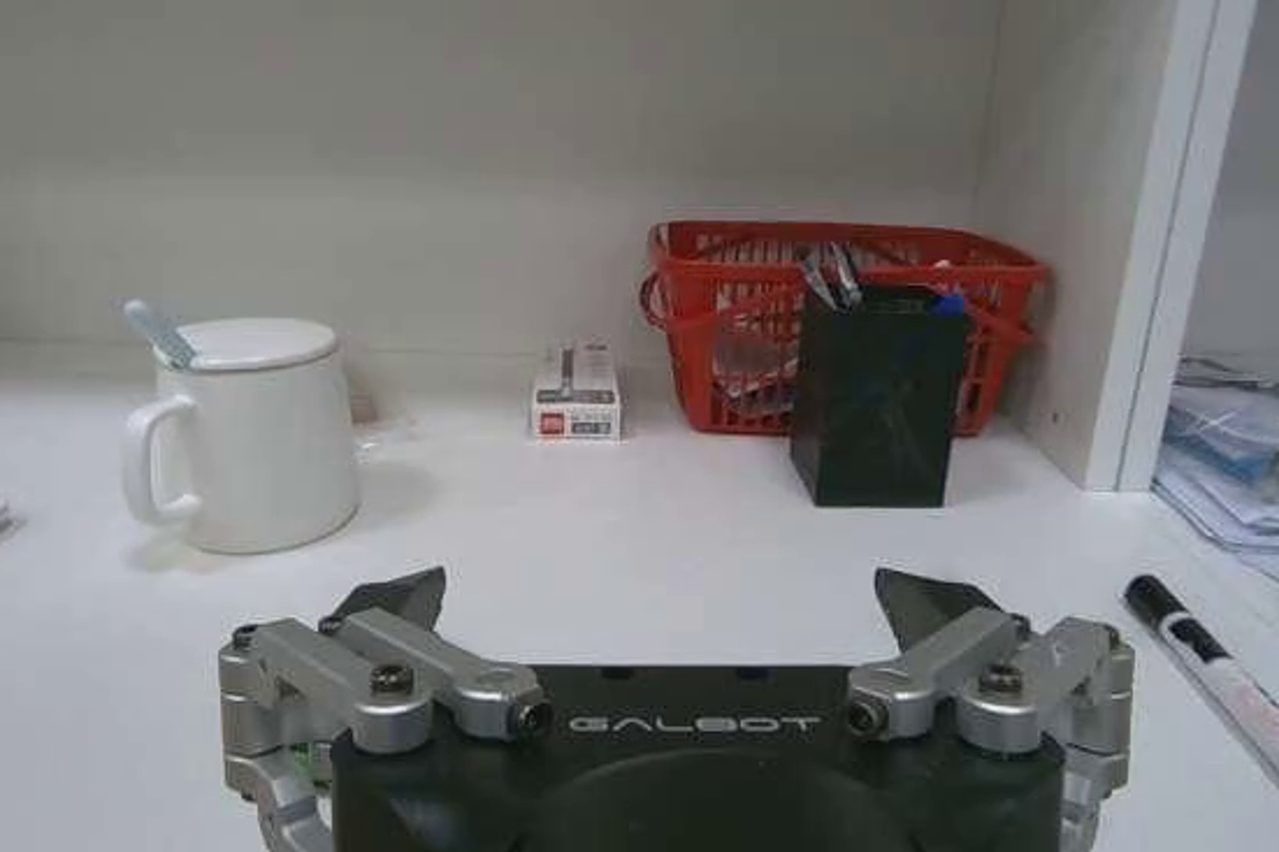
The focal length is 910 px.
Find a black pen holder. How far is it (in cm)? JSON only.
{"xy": [887, 395], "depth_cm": 47.2}
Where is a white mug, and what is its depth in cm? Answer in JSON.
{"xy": [251, 435], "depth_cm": 41.3}
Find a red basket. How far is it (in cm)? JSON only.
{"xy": [750, 307], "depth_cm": 54.1}
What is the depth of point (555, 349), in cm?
69.1
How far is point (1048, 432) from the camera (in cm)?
55.7
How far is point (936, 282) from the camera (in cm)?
53.4
